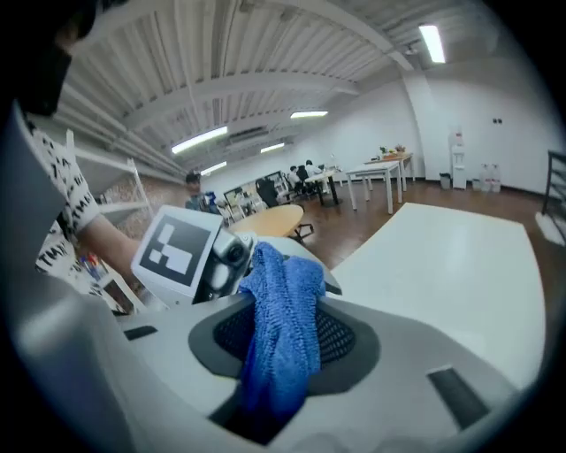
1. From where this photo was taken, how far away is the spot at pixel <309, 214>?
3.1 metres
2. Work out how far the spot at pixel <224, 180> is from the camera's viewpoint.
5.2 metres
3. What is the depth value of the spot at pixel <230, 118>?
2.7 metres
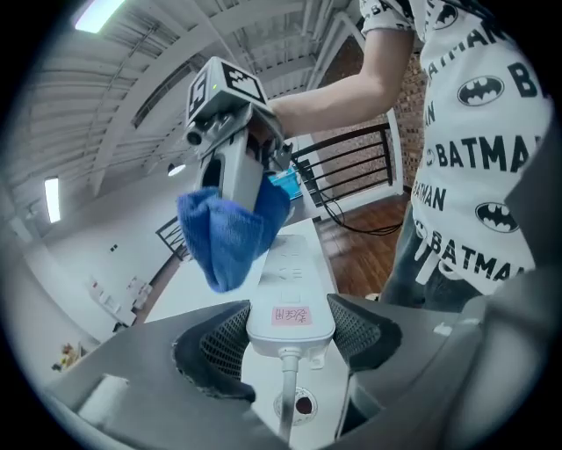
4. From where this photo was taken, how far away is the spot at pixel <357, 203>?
1.7 metres
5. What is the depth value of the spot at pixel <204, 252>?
0.1 metres
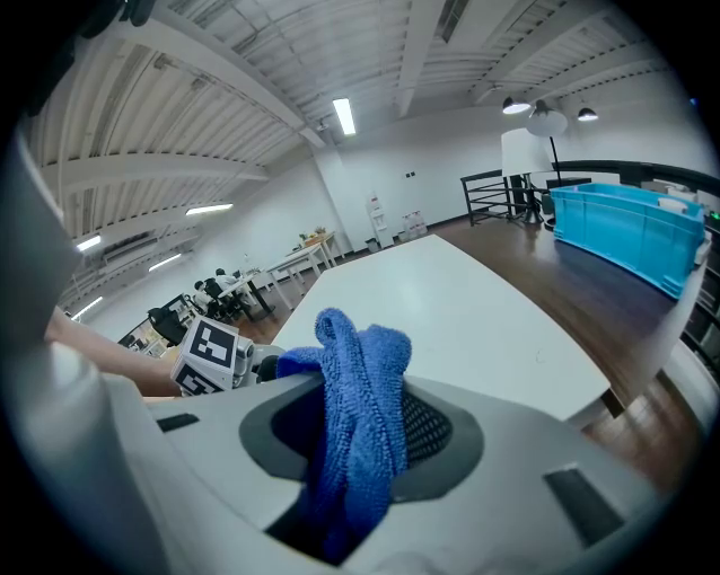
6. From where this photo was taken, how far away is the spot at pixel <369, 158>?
3.3 metres
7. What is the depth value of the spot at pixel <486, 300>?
0.3 metres
